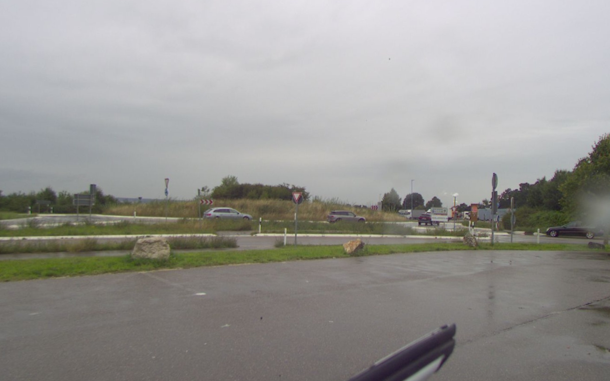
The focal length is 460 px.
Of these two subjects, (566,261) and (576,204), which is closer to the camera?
(566,261)

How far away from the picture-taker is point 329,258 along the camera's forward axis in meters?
12.3

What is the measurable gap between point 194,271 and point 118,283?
1705 mm

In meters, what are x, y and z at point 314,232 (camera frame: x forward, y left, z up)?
(34.73, -0.68, -3.08)

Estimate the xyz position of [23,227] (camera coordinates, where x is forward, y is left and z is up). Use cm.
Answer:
(2941, 1798, -225)

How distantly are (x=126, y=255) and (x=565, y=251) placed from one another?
1453cm

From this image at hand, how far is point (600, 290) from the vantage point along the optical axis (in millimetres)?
8415

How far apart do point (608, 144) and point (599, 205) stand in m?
3.05

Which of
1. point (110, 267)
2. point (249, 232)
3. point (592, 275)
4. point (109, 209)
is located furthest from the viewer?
point (109, 209)

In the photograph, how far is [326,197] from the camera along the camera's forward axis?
240 ft

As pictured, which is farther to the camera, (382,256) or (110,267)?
(382,256)

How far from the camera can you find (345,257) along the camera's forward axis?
41.4ft

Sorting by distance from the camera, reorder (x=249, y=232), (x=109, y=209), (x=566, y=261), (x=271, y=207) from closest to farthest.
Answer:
(x=566, y=261)
(x=249, y=232)
(x=271, y=207)
(x=109, y=209)

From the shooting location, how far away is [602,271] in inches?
433

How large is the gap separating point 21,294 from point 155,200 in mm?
55512

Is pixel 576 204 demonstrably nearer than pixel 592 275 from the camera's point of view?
No

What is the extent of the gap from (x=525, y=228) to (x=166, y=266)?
44.9 meters

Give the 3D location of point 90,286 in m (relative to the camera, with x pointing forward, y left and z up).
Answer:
(7.51, 3.51, -1.52)

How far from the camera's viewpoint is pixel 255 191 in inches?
2637

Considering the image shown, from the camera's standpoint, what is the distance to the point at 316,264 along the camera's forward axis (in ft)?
36.0

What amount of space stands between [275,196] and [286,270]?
188 feet

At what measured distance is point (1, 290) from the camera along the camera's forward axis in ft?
23.6

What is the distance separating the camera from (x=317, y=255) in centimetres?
1273
